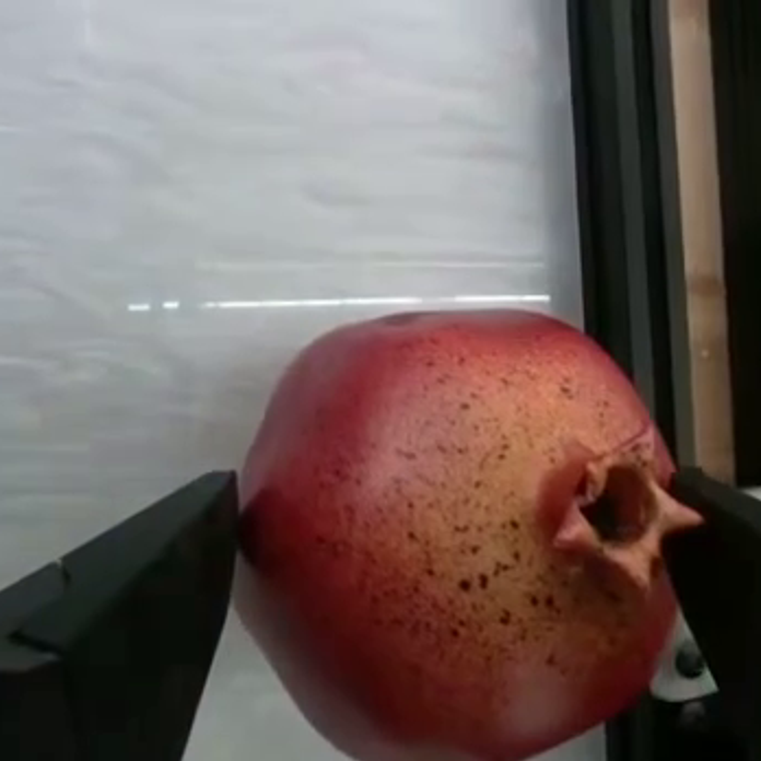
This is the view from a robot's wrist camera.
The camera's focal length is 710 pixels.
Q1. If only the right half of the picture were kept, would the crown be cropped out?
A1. no

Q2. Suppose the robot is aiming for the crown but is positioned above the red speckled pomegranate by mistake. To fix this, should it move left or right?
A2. right

